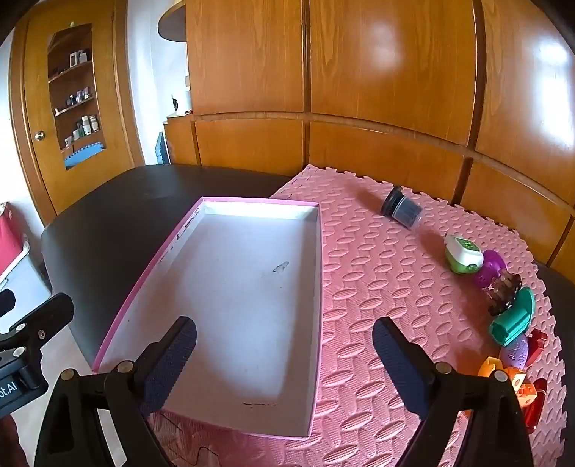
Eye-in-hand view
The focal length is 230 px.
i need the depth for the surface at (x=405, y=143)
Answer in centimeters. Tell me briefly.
In camera coordinates, the surface at (x=405, y=143) has a depth of 43.4 centimeters.

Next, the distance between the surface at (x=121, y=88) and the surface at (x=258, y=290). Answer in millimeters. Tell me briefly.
The real-world distance between the surface at (x=121, y=88) and the surface at (x=258, y=290) is approximately 2005 millimeters.

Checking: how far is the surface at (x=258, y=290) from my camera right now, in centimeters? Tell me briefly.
The surface at (x=258, y=290) sits 24.5 centimeters from the camera.

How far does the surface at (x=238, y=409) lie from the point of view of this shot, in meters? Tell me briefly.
The surface at (x=238, y=409) is at a depth of 0.142 meters.

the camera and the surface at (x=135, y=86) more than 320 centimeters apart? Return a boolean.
False

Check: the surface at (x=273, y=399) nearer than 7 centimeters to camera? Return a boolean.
False

